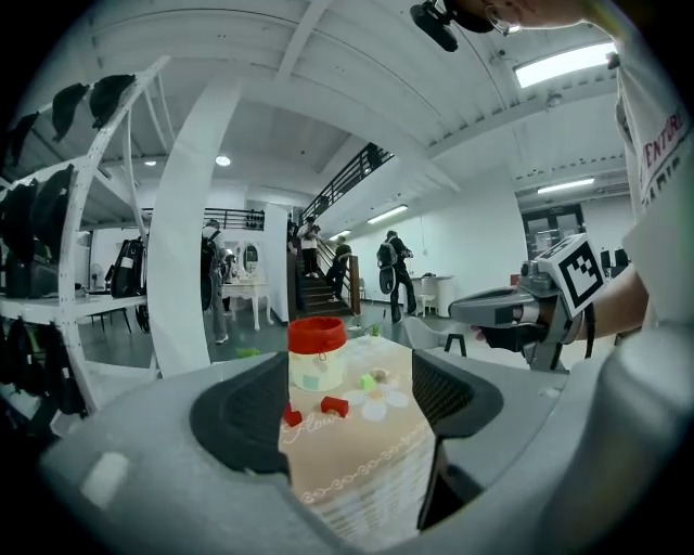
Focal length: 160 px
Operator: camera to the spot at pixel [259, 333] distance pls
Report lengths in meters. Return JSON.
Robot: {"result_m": 2.29}
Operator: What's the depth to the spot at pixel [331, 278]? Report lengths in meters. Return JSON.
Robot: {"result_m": 3.68}
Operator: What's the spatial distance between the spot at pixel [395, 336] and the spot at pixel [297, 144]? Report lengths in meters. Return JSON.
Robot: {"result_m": 6.25}
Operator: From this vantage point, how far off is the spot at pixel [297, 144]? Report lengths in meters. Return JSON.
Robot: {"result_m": 4.56}
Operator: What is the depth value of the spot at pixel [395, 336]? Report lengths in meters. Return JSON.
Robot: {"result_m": 2.15}
